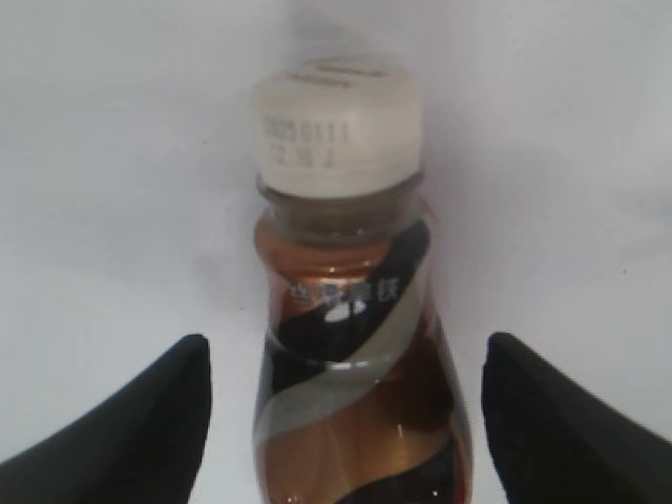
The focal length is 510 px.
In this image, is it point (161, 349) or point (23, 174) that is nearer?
point (23, 174)

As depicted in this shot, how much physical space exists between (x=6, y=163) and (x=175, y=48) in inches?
2.18

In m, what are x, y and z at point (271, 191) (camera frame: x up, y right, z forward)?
(0.008, -0.012, 0.093)

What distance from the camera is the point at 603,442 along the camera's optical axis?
0.076 meters

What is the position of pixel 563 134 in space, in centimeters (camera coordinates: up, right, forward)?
(2.4, 5.4, 12.3)

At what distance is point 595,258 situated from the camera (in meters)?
0.140

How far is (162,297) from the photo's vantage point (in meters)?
0.152

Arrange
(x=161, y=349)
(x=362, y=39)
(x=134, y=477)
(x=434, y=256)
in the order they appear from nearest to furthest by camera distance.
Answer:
(x=134, y=477), (x=362, y=39), (x=434, y=256), (x=161, y=349)

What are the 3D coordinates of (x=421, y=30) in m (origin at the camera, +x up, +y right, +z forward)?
(0.044, 0.018, 0.112)

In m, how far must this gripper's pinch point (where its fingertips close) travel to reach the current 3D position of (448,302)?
0.044

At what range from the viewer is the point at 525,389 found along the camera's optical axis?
3.78 inches

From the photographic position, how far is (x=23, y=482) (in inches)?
2.55

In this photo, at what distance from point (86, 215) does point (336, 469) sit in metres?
0.091

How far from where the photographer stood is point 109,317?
0.515 ft

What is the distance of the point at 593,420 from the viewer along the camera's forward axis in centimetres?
8.2

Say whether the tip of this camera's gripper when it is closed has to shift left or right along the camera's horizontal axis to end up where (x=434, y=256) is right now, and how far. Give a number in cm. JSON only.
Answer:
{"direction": "right", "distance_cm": 2.5}

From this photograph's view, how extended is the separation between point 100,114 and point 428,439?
4.16 inches

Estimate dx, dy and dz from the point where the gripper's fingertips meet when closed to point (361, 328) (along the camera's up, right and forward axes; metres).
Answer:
(0.014, 0.003, -0.023)

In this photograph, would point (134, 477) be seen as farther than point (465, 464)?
No

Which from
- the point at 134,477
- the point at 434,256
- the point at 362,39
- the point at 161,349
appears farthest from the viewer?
the point at 161,349

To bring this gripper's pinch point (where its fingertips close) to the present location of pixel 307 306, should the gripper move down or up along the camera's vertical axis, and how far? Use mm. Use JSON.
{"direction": "up", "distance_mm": 18}

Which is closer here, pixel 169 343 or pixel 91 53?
pixel 91 53

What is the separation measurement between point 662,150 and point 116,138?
0.431 feet

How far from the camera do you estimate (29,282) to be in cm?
15.1

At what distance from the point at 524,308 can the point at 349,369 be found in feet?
0.231

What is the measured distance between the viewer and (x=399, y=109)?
0.278ft

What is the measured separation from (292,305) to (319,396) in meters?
0.020
